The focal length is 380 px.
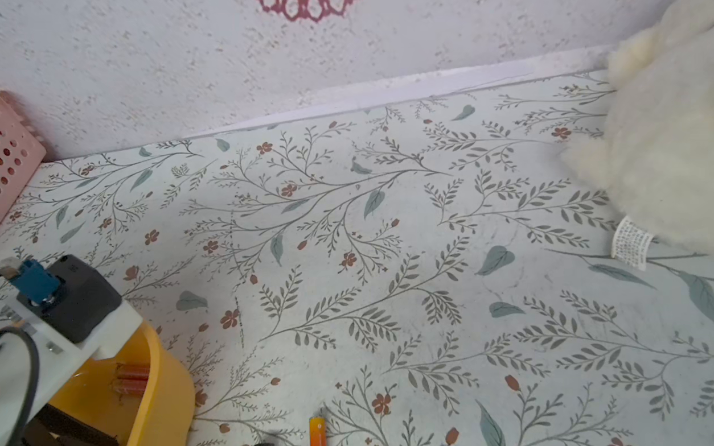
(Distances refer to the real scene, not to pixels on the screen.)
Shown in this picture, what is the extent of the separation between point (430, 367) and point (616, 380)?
4.43 inches

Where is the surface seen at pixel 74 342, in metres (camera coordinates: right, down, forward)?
(-0.144, 0.057, 0.190)

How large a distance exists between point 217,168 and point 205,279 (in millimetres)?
139

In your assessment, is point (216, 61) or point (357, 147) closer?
point (357, 147)

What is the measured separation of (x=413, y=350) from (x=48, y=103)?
0.535m

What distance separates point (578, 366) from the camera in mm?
236

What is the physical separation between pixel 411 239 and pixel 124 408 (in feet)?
0.837

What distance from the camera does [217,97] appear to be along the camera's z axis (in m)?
0.481

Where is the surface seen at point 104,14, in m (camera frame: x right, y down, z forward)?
(-0.265, -0.202, 0.419)

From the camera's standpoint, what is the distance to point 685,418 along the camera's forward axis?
0.209 meters

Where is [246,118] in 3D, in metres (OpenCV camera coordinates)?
(-0.140, -0.121, 0.497)

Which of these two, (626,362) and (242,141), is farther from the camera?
(242,141)

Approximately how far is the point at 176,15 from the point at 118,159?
0.183m

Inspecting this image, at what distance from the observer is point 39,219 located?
449 millimetres

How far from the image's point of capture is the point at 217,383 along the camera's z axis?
28.1cm

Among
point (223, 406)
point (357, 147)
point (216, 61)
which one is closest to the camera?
point (223, 406)

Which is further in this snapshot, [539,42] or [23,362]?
[539,42]

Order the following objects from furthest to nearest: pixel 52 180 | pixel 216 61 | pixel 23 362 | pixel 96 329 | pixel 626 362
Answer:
1. pixel 52 180
2. pixel 216 61
3. pixel 626 362
4. pixel 96 329
5. pixel 23 362

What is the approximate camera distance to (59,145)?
538mm

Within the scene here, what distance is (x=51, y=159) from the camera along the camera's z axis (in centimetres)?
55.5

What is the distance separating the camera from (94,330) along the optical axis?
0.649 ft

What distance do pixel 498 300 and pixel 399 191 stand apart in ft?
0.425

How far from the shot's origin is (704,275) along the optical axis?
25.3 centimetres
